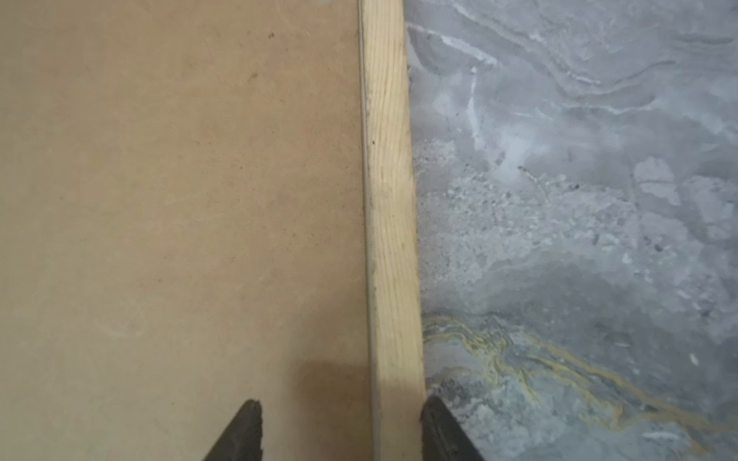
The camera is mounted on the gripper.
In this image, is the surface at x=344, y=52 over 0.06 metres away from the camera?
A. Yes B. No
A
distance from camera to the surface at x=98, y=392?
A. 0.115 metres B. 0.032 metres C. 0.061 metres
A
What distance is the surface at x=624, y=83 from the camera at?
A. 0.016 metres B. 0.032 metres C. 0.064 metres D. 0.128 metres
D
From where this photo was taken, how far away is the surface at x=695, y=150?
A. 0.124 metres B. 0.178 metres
A
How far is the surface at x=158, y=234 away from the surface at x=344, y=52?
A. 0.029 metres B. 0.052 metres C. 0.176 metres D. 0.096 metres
D
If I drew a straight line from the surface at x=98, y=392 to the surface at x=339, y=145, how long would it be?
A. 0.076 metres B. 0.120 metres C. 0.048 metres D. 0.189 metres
B
